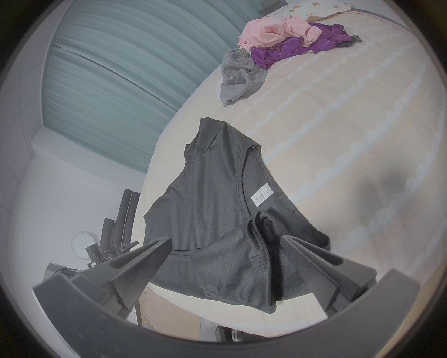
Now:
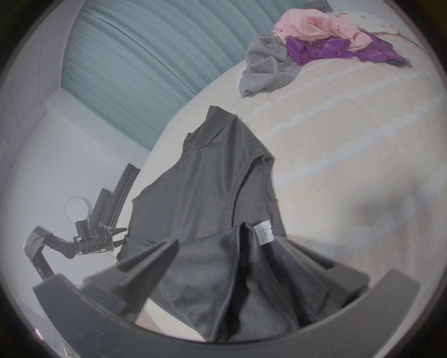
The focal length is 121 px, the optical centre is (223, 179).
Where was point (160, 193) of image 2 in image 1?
[173, 200]
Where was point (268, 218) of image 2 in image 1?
[266, 182]
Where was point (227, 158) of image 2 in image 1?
[227, 154]
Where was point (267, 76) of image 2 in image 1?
[242, 86]
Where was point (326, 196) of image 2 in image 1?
[298, 157]
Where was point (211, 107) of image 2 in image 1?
[202, 119]
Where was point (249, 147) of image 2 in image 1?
[241, 142]
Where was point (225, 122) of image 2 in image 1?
[218, 129]
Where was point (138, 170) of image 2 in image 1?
[136, 192]
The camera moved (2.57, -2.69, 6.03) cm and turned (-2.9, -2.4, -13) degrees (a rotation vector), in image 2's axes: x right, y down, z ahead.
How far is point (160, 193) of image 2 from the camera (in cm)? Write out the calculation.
Match in image 1: (173, 200)
Lens distortion: too large to triangulate
Depth by eye: about 31.3 cm
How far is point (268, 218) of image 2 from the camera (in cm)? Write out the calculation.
Match in image 1: (266, 182)
Lens distortion: small
Corrected for the turn = (266, 182) rotated by (2.9, 2.4, 13) degrees = (271, 186)
Disparity in y = 186 - 218 = -32 px
Pixels from centre = 186 - 179 = 7 px
Depth = (focal length * move down - pixels from centre * move ahead) / disparity = (121 * (-2.69) - 7 * 6.03) / (-32) = (-325.49 - 42.21) / (-32) = -367.7 / (-32) = 11.5 cm
